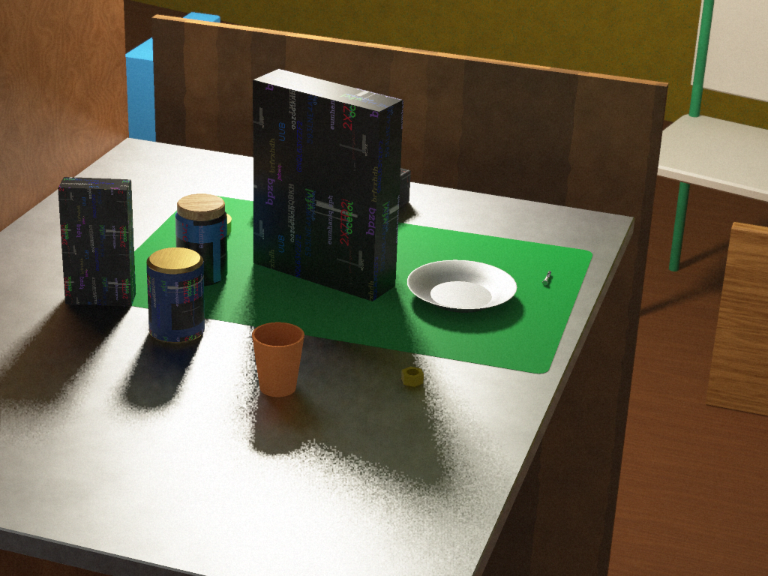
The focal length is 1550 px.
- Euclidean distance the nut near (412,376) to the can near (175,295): 0.33 m.
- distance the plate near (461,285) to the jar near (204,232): 0.38 m.
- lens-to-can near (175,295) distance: 2.01 m.
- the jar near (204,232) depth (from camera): 2.16 m.
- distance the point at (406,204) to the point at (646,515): 1.13 m.
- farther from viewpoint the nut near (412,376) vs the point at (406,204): The point at (406,204).
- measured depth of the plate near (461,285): 2.23 m.
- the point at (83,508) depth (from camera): 1.71 m.
